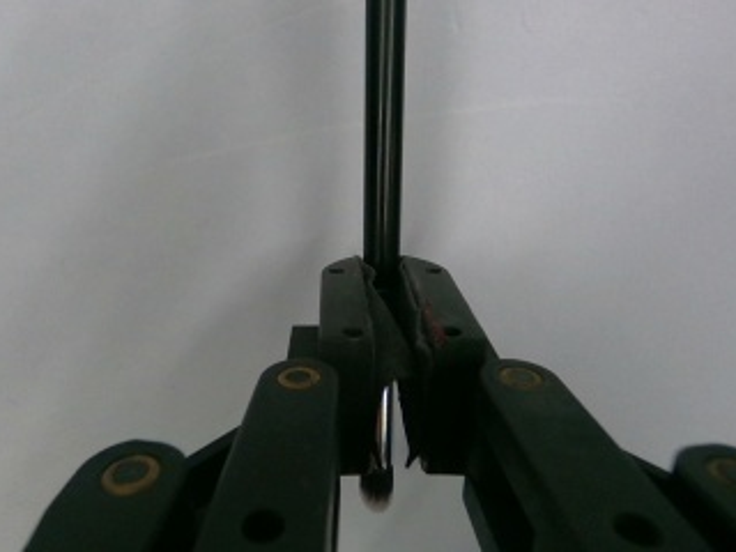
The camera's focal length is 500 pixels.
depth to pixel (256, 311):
12.7cm
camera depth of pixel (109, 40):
11.4cm
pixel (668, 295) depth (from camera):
13.4cm
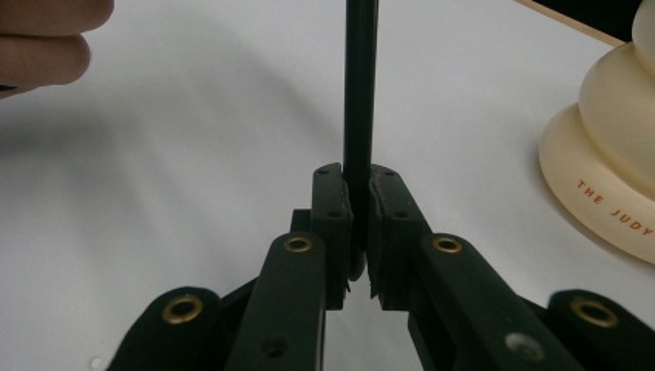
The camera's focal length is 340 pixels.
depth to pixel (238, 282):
12.4cm
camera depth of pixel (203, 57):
21.5cm
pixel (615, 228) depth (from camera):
14.1cm
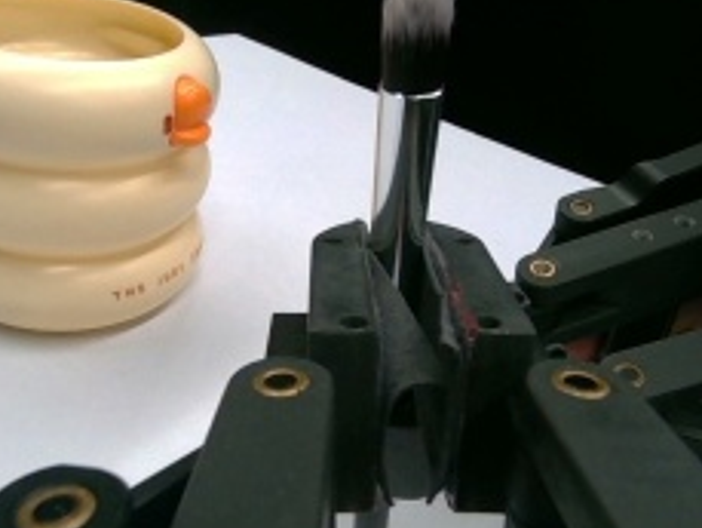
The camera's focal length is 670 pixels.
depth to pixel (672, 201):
14.7cm
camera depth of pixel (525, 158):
47.7cm
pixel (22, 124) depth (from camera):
18.1cm
